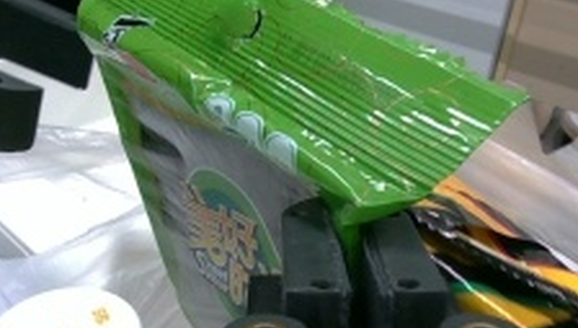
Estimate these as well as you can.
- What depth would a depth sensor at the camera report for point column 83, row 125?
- About 547 millimetres.
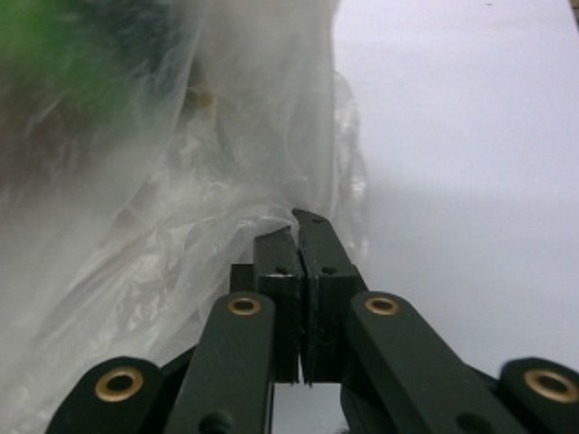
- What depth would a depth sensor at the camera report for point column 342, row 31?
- About 292 millimetres.
